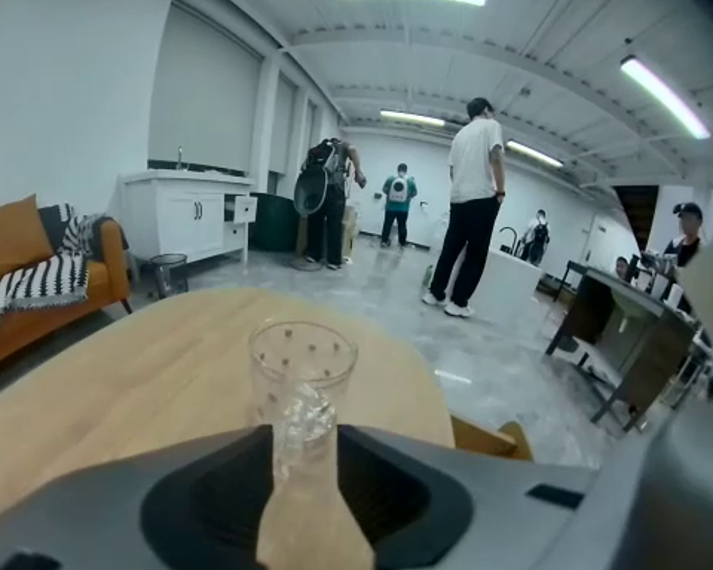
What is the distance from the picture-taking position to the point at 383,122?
4795 millimetres

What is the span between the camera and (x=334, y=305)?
1.53 metres

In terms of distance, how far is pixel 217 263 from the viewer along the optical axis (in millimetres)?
1867

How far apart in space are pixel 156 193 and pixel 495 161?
2201mm

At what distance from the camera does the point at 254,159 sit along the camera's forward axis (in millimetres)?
2598

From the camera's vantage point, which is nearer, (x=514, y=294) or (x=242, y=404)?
(x=242, y=404)

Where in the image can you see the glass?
(302, 374)

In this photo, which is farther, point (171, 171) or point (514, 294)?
point (514, 294)

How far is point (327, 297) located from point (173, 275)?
105.4 centimetres

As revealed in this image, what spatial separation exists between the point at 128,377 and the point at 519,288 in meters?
2.39

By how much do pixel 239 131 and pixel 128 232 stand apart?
6.245 ft

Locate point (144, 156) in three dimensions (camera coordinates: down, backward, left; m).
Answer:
(-1.037, -1.119, 1.480)

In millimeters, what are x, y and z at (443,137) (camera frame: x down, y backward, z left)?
(-3283, -4636, -2005)

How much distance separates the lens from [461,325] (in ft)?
5.45

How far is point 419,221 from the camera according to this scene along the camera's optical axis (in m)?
5.46

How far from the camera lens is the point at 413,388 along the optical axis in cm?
27.0

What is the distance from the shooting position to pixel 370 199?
5.50 metres

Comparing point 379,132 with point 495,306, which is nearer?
point 495,306
